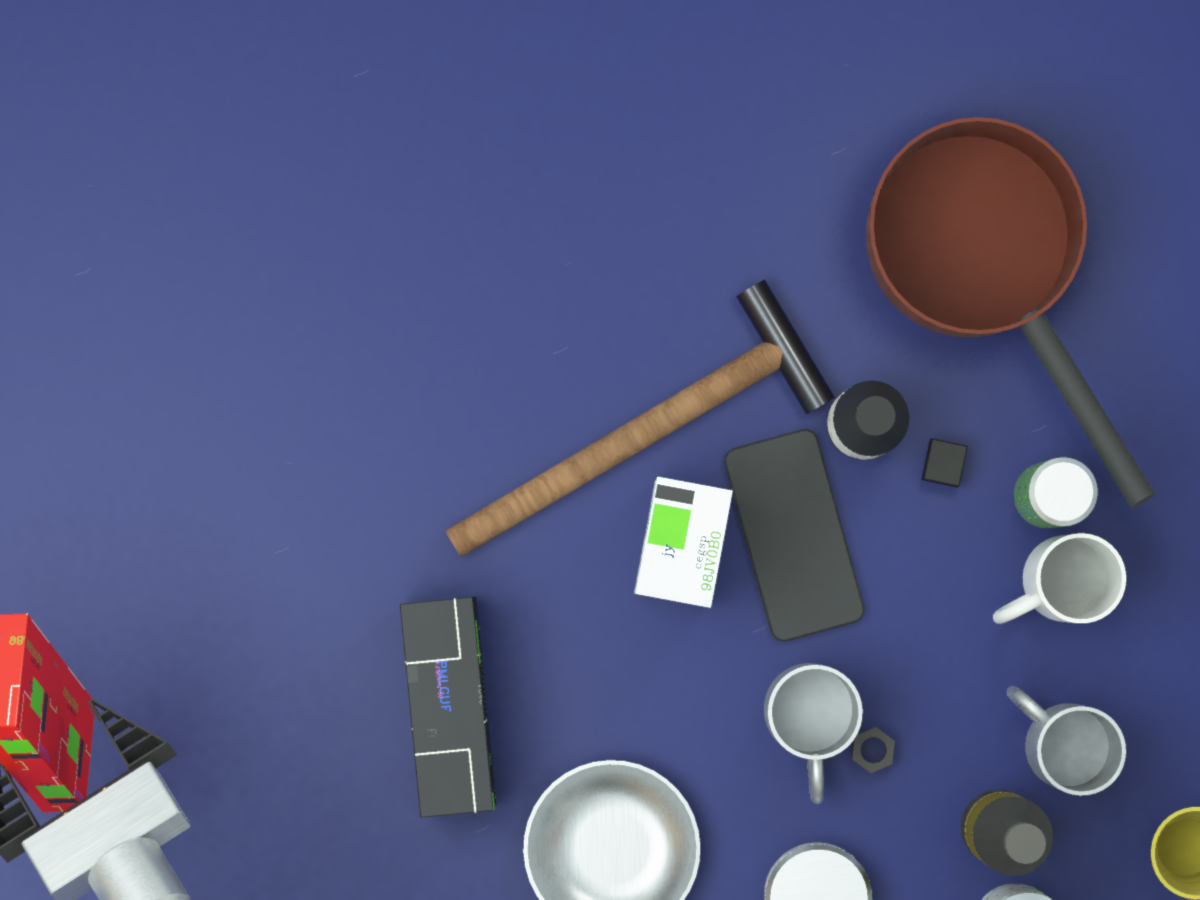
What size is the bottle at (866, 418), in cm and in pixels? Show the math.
True span: about 5.7 cm
Edge pixels: (851, 387), (884, 453)
Apparent span = sqrt((884 - 851)^2 + (453 - 387)^2) = 74 px
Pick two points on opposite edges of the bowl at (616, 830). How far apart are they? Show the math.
True span: about 13.6 cm
Edge pixels: (526, 830), (697, 830)
Apparent span = 697 - 526 = 171 px
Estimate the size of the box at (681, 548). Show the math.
True span: about 9.0 cm
Edge pixels: (672, 600), (694, 484)
Apparent span = sqrt((694 - 672)^2 + (600 - 484)^2) = 118 px
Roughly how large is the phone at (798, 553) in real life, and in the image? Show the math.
True span: about 15.9 cm
Edge pixels: (767, 439), (820, 631)
Apparent span = sqrt((820 - 767)^2 + (631 - 439)^2) = 199 px
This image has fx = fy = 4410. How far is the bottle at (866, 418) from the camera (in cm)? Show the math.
Depth = focal length * true span / apparent span = 4410 * 5.7 / 74 = 339.7 cm
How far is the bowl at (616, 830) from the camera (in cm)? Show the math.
Depth = focal length * true span / apparent span = 4410 * 13.6 / 171 = 350.7 cm
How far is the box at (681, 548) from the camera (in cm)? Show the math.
Depth = focal length * true span / apparent span = 4410 * 9.0 / 118 = 336.4 cm
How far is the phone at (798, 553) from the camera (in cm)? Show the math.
Depth = focal length * true span / apparent span = 4410 * 15.9 / 199 = 352.4 cm
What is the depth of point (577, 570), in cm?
354.0
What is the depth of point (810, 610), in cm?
353.1
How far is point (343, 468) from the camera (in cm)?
354.2
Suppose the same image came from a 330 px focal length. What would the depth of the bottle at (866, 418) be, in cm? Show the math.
Depth = focal length * true span / apparent span = 330 * 5.7 / 74 = 25.4 cm
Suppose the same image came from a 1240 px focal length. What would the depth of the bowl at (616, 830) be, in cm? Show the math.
Depth = focal length * true span / apparent span = 1240 * 13.6 / 171 = 98.6 cm
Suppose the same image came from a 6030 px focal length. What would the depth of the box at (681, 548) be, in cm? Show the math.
Depth = focal length * true span / apparent span = 6030 * 9.0 / 118 = 459.9 cm
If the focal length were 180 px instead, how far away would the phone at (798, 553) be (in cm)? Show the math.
Depth = focal length * true span / apparent span = 180 * 15.9 / 199 = 14.4 cm
